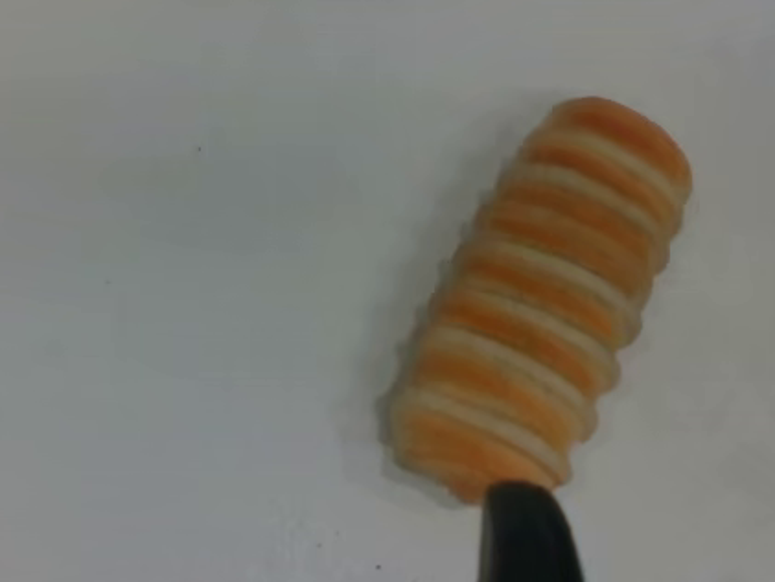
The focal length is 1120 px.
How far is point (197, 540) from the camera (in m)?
0.32
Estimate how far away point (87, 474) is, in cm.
32.7
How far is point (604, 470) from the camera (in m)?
0.34
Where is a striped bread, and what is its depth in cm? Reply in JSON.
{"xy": [540, 302], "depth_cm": 31.0}
